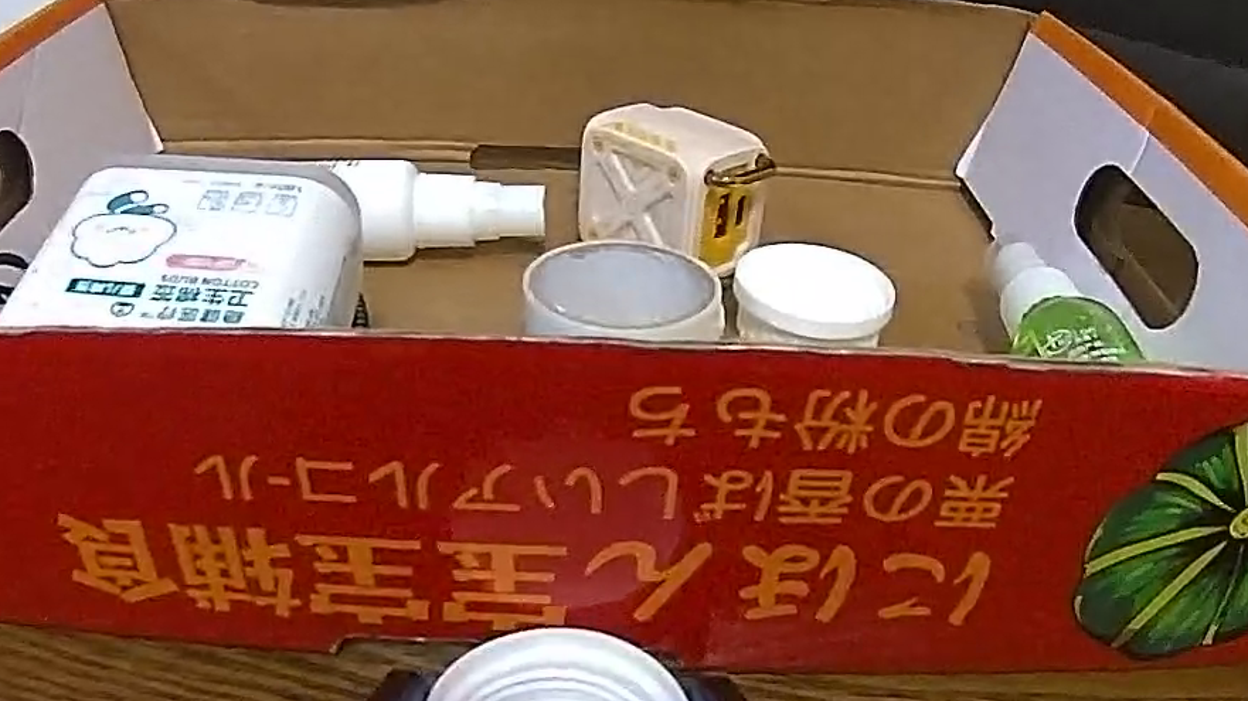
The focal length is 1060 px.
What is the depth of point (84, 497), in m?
0.16
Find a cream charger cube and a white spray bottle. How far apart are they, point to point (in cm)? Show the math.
Cream charger cube: pixel (676, 186), depth ~ 26.3 cm
White spray bottle: pixel (435, 207), depth ~ 28.0 cm
Gap across the image ~ 6.3 cm
Depth gap = 28.0 - 26.3 = 1.7 cm
Distance = sqrt(gap across the image**2 + depth gap**2) = sqrt(6.3**2 + 1.7**2) = 6.5 cm
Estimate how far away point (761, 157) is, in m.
0.27
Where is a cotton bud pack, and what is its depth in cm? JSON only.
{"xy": [194, 271], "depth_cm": 17.9}
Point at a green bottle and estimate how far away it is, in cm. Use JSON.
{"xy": [1065, 327], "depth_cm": 22.4}
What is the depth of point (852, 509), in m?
0.15
